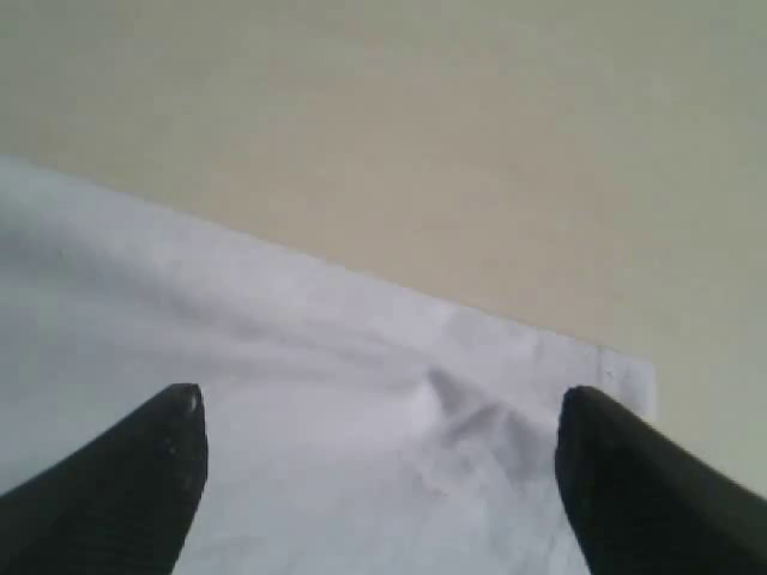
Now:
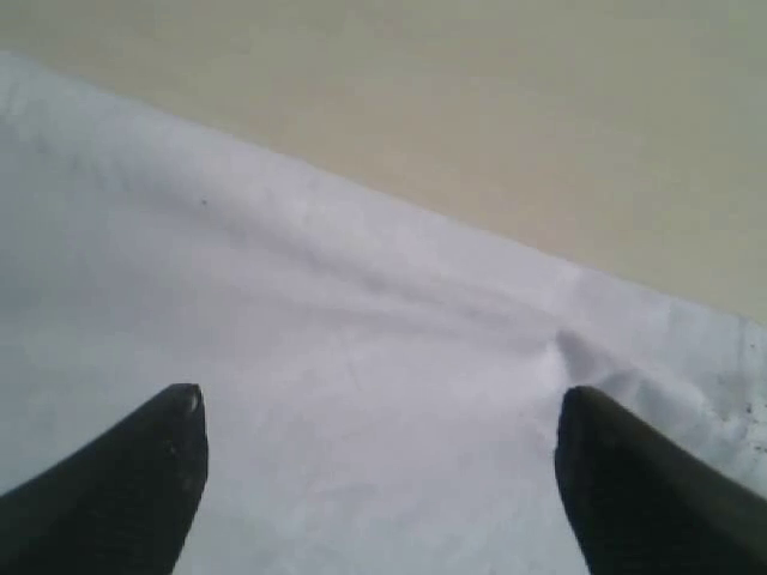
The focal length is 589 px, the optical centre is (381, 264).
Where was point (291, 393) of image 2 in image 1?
hidden
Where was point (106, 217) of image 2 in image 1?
out of view
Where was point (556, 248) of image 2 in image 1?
[428, 288]
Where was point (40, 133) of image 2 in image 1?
out of view
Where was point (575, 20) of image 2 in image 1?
[441, 72]
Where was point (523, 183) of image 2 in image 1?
[395, 226]
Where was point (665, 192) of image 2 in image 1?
[526, 231]
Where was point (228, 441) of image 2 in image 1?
hidden
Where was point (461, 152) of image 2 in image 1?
[335, 197]
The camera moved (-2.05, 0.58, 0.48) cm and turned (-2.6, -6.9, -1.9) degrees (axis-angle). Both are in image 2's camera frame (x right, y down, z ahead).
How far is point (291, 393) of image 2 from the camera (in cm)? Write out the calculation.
Match in image 1: hidden, so can't triangulate
Depth: about 21.2 cm
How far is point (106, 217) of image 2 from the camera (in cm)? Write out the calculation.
Match in image 1: out of view, so can't triangulate
Depth: about 19.7 cm
